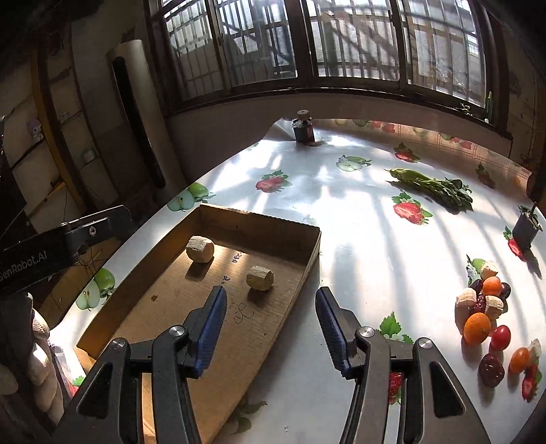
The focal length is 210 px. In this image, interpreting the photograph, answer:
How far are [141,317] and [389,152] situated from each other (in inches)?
25.15

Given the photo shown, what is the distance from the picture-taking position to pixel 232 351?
0.18 metres

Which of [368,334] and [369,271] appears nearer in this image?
[368,334]

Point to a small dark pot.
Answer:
(527, 227)

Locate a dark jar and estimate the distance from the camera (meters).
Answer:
(304, 130), 0.538 meters

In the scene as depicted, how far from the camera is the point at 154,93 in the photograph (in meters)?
1.31

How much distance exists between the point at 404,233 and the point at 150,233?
0.41 m

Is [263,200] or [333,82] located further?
[333,82]

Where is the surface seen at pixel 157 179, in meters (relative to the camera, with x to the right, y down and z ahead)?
(-1.026, -0.513, 1.678)

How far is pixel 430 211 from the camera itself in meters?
0.28

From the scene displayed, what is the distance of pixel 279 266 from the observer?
0.834 feet

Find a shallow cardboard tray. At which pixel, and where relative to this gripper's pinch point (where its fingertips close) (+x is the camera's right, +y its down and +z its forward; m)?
(311, 260), offset (0.041, -0.011, 0.084)

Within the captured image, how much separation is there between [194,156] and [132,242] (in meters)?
1.72

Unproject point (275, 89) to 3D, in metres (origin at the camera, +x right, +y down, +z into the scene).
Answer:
(0.038, -1.022, 1.205)

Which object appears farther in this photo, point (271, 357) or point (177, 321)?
point (177, 321)

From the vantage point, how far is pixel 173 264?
0.28 meters

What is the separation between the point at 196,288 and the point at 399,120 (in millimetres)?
1231

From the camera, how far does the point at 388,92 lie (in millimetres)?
860

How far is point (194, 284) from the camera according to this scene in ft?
0.83

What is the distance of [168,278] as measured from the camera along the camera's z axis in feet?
0.88
